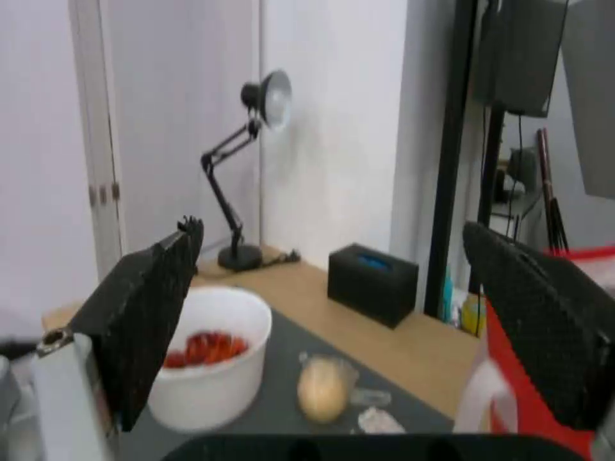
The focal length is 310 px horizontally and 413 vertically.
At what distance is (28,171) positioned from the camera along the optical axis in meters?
0.826

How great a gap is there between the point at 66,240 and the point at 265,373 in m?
0.727

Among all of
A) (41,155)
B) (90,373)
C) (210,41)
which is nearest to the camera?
(90,373)

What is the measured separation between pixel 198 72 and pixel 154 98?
0.156 meters

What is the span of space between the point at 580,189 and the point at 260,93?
2.558m

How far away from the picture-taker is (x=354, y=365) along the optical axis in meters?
0.615

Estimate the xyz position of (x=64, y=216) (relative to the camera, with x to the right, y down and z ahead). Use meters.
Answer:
(-0.701, -0.032, 0.892)

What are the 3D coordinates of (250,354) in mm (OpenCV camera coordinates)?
(-86, 138, 464)

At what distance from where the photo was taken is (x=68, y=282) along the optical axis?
0.928 metres

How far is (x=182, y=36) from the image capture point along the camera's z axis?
98.6 centimetres

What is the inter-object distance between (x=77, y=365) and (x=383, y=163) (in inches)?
32.37

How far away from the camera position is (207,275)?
910mm

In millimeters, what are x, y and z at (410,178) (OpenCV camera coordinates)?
(292, -112, 882)

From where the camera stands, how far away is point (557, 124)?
7.472 ft

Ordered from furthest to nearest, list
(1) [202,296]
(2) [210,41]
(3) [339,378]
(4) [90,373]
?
(2) [210,41] > (1) [202,296] > (3) [339,378] > (4) [90,373]

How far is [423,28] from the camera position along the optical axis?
0.793 m

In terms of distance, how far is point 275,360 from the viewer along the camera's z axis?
61.9 cm

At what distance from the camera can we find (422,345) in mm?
689

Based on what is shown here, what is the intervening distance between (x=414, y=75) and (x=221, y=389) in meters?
0.713

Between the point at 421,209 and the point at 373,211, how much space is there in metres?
0.195

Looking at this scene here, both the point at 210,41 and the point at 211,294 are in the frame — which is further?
the point at 210,41

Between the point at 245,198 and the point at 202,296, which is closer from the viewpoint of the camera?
the point at 202,296

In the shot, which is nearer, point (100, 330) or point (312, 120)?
point (100, 330)
